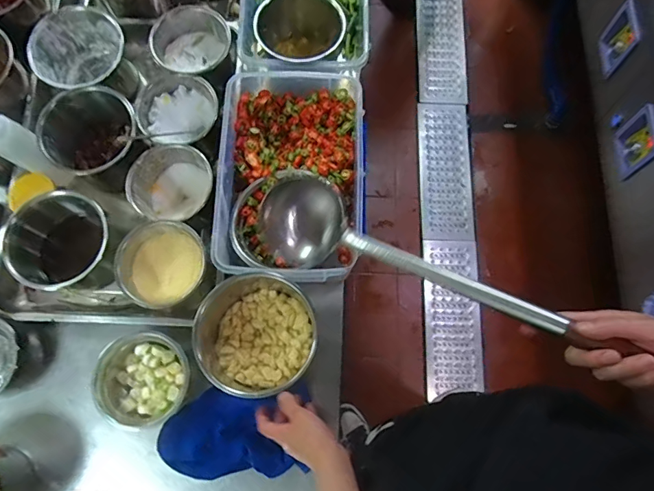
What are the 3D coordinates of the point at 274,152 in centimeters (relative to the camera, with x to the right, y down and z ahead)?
(-9.6, -16.8, 84.4)

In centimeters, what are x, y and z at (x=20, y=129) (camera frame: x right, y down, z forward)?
(-49.6, -18.6, 75.1)

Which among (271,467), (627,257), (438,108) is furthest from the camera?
(438,108)

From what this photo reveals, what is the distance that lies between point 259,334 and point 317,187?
27.4 centimetres

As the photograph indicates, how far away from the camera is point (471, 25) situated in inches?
79.68

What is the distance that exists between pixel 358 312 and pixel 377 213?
1.256 feet

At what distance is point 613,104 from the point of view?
1.337 meters

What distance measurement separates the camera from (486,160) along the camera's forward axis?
175.3cm

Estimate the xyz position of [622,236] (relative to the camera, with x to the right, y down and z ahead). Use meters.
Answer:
(1.020, -0.029, 1.562)

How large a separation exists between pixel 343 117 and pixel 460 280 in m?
0.421

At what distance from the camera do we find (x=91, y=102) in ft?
2.583

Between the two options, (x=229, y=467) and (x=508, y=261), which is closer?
(x=229, y=467)

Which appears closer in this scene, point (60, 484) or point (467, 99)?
point (60, 484)

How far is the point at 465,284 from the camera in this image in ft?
1.718

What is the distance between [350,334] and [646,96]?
1.068 metres

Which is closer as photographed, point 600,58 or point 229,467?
point 229,467

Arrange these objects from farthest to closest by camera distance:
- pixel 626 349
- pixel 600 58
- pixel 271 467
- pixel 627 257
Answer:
pixel 627 257
pixel 600 58
pixel 271 467
pixel 626 349

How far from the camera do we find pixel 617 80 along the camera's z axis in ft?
4.210

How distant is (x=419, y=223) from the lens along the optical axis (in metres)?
1.681

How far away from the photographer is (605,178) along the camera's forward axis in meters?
1.482

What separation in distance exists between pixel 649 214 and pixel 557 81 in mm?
557

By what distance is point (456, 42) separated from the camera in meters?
1.883

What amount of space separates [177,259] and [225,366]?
0.190 metres
